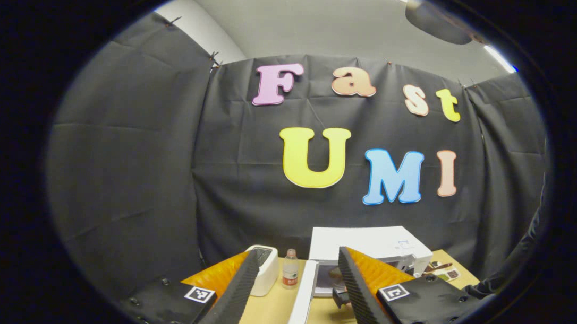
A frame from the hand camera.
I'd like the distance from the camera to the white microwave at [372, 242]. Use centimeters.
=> That's 51 centimeters.
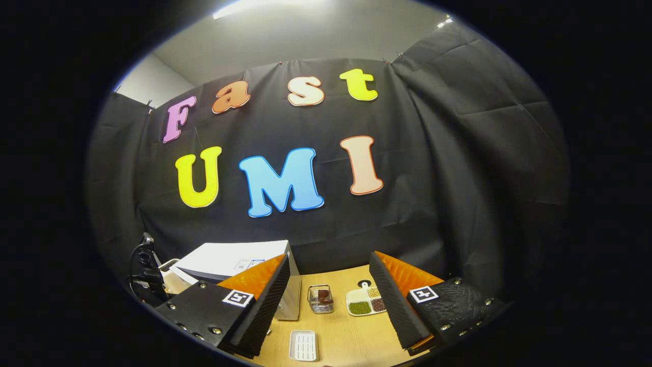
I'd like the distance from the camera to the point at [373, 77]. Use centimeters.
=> That's 73 centimeters.
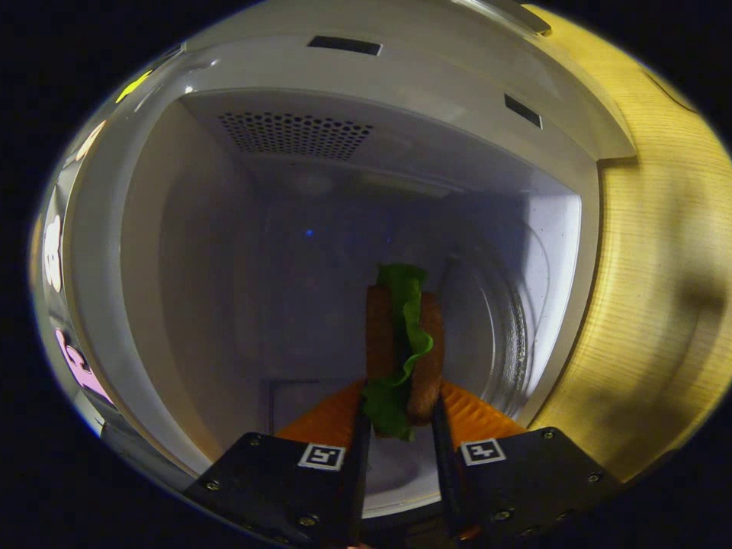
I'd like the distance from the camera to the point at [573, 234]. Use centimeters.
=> That's 9 centimeters.
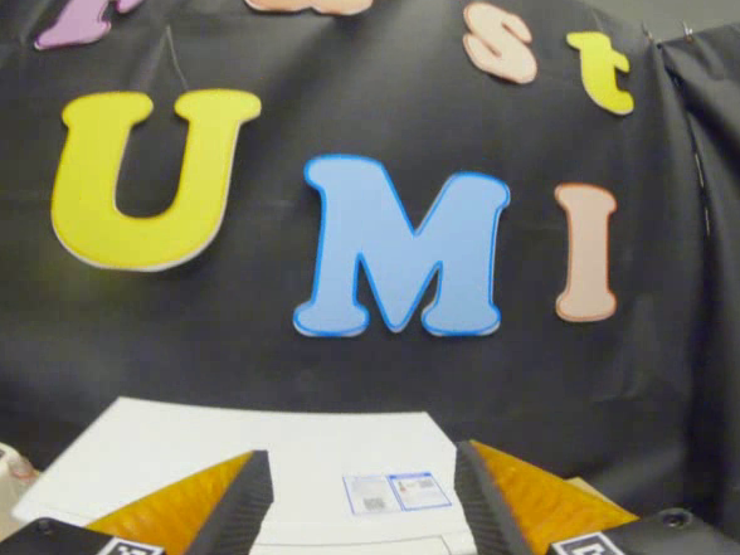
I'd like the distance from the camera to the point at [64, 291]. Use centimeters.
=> That's 47 centimeters.
